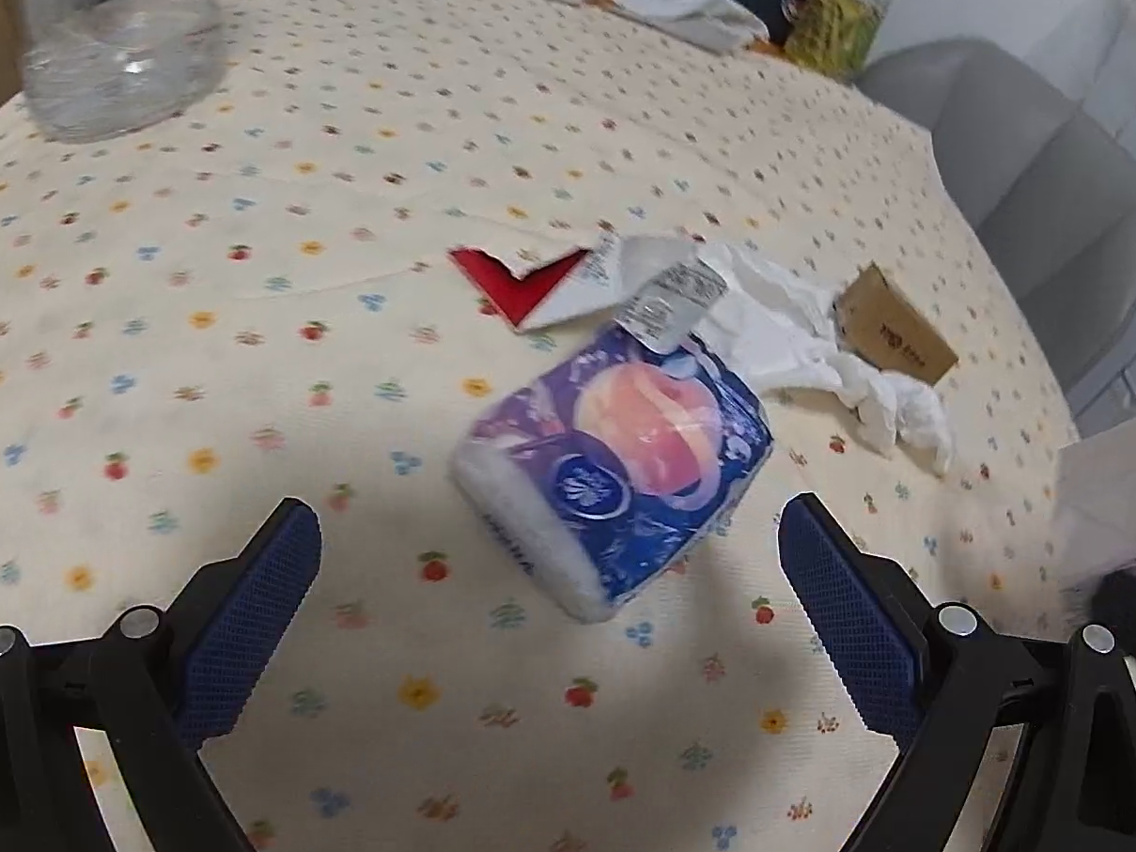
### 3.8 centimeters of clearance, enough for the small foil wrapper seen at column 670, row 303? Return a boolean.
True

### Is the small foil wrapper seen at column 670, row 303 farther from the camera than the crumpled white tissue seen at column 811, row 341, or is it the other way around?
The crumpled white tissue is further away.

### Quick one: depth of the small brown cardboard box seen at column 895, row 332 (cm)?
Approximately 18.7 centimeters.

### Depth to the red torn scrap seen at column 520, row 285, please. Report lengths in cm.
It's roughly 19.2 centimeters from the lens.

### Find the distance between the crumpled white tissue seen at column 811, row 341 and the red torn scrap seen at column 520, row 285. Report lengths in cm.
Around 10.7 centimeters.

